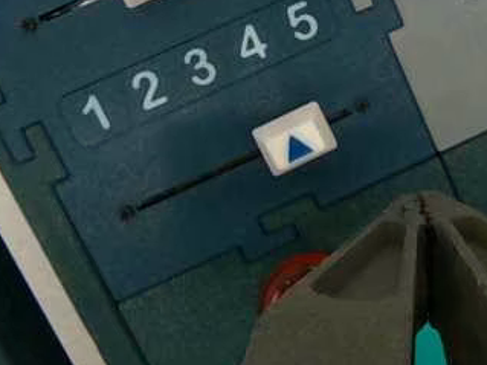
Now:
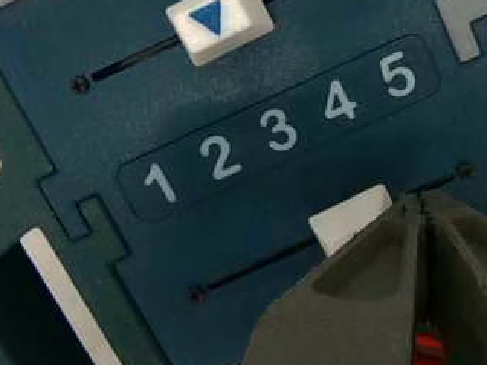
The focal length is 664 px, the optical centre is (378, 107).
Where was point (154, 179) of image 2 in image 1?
[92, 109]
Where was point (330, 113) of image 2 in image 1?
[245, 53]
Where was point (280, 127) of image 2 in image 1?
[201, 64]
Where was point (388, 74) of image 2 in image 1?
[294, 20]
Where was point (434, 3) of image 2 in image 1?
out of view
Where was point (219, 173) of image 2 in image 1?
[148, 104]
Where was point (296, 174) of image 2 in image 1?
[216, 106]
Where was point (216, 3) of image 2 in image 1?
out of view
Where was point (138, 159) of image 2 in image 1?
[77, 91]
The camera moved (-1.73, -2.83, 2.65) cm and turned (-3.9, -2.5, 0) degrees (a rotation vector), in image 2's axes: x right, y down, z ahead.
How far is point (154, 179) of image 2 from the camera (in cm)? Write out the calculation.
Match in image 1: (92, 109)
Lens distortion: small
With the camera's turn undone = (92, 109) rotated by (3.9, 2.5, 0) degrees = (125, 64)
Shift in y = 64 - 179 = -115 px
Pixels from centre = 64 - 107 = -43 px
Depth = (focal length · move down - pixels from centre · move ahead) / shift = (664 · (-2.83) - (-43) · 2.65) / (-115) = (-1879.12 - (-113.95)) / (-115) = -1765.17 / (-115) = 15.3 cm
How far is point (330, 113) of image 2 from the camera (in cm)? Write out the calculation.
Match in image 1: (245, 53)
Lens distortion: small
With the camera's turn undone = (245, 53) rotated by (3.9, 2.5, 0) degrees = (274, 8)
Shift in y = 8 - 113 = -105 px
Pixels from centre = 8 - 107 = -99 px
Depth = (focal length · move down - pixels from centre · move ahead) / shift = (664 · (-2.83) - (-99) · 2.65) / (-105) = (-1879.12 - (-262.35)) / (-105) = -1616.77 / (-105) = 15.4 cm
